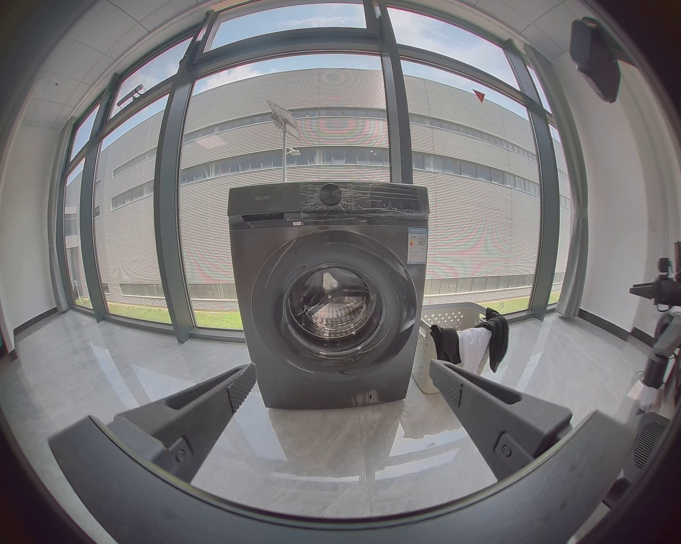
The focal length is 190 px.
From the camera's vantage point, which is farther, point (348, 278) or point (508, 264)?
point (508, 264)

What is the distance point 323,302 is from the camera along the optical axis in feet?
1.949

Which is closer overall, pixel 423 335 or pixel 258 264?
pixel 258 264

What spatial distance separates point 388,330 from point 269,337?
1.277 feet

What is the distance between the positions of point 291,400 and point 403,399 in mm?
487

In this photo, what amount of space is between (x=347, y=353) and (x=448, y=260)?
944 mm

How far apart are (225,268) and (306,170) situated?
822 mm

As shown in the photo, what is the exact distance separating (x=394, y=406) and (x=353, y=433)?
21.8 cm

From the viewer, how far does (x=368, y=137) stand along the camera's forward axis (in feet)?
3.218

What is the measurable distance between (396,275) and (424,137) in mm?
1053

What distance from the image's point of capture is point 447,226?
108.4cm

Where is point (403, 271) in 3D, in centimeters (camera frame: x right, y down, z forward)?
(17.6, -0.1, 50.0)

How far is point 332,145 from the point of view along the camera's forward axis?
3.235 ft

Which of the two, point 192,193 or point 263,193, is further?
point 192,193

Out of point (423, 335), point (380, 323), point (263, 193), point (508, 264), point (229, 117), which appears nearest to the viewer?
point (263, 193)

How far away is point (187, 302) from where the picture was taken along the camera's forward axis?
3.741 feet

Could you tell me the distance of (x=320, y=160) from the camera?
1003 millimetres

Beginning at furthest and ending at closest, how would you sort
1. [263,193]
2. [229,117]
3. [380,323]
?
[229,117] > [380,323] > [263,193]

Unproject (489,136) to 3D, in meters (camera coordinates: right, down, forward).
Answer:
(1.138, -1.027, 0.957)

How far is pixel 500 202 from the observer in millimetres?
1070

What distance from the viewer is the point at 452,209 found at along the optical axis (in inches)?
41.91

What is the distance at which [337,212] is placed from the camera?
1.630ft

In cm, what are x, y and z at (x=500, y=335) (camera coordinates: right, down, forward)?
(67.1, 26.7, 59.9)
